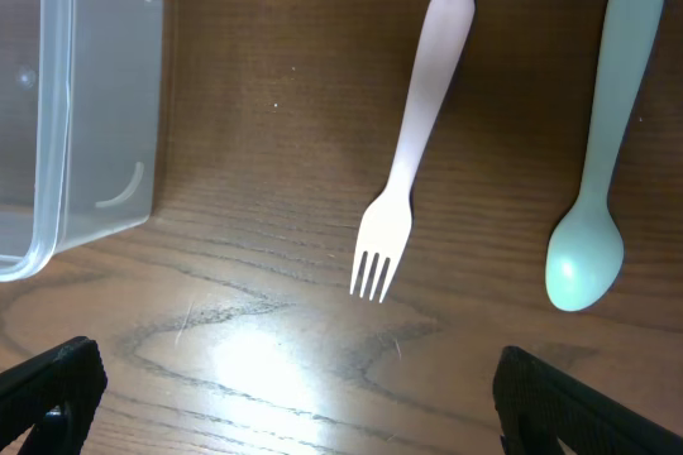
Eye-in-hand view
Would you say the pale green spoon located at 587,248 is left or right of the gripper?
Right.
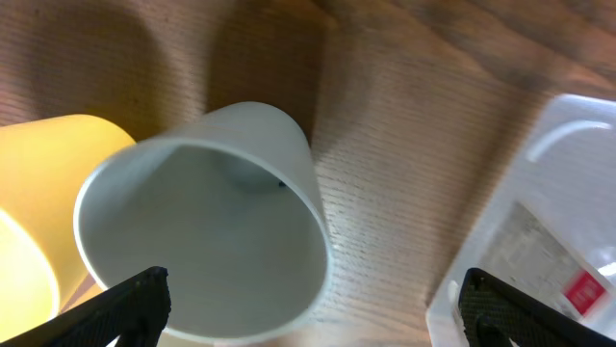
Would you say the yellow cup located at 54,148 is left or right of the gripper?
Left.
